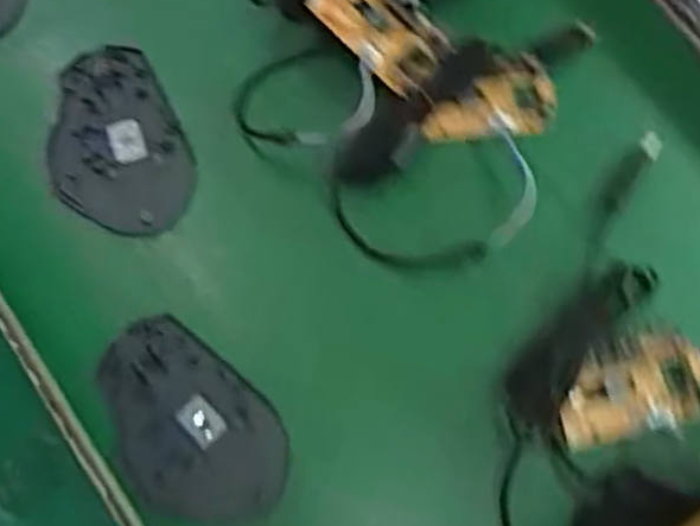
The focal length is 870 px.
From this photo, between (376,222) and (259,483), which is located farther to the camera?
(376,222)

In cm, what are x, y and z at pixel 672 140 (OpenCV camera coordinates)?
(17.9, -6.8, 48.9)

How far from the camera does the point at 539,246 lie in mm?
491

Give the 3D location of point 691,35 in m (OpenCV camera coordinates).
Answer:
(0.197, -0.132, 0.508)

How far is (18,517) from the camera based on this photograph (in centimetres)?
41.1

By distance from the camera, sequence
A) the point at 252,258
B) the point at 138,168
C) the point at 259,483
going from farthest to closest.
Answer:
the point at 252,258 → the point at 138,168 → the point at 259,483

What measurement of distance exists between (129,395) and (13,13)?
0.768 feet

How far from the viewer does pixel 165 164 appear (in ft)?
1.543

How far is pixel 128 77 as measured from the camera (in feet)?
1.587

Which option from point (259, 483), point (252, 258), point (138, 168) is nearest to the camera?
point (259, 483)

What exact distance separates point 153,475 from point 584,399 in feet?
0.720

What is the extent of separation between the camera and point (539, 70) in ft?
1.593

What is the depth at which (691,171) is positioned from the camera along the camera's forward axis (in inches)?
19.05

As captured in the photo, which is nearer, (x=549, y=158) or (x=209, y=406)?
(x=209, y=406)

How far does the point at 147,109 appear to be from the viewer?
0.476 meters

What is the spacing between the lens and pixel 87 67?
483 millimetres

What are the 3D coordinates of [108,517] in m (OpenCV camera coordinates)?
(-0.118, 0.124, 0.419)

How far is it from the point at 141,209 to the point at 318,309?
129mm

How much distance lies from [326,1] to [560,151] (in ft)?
0.505

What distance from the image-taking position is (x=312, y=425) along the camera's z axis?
0.521 meters

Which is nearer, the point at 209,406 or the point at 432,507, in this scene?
the point at 209,406

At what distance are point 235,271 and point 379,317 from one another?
0.094m

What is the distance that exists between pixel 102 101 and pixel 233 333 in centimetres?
16.0
